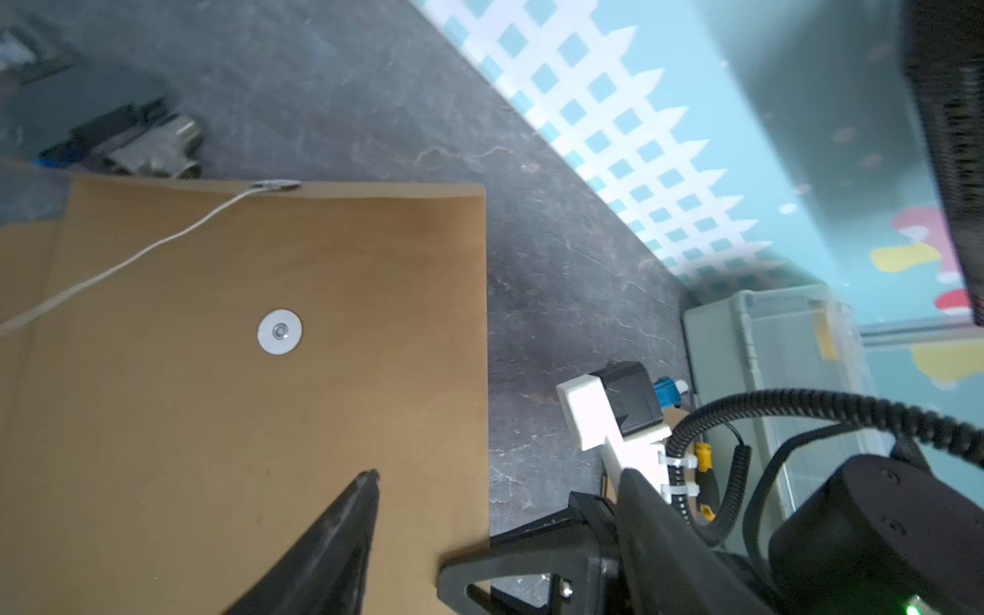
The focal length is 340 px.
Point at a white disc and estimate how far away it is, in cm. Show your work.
Pixel: (278, 334)
Edge pixels: (265, 317), (295, 347)
Size in pixels = sqrt((295 - 265)^2 + (347 - 317)^2) = 42 px
Real size: about 2.5 cm
Distance = focal length * real size / size in pixels = 340 * 2.5 / 42 = 20.2 cm
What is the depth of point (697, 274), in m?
0.707
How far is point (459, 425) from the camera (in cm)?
19.9
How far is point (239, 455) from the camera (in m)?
0.186
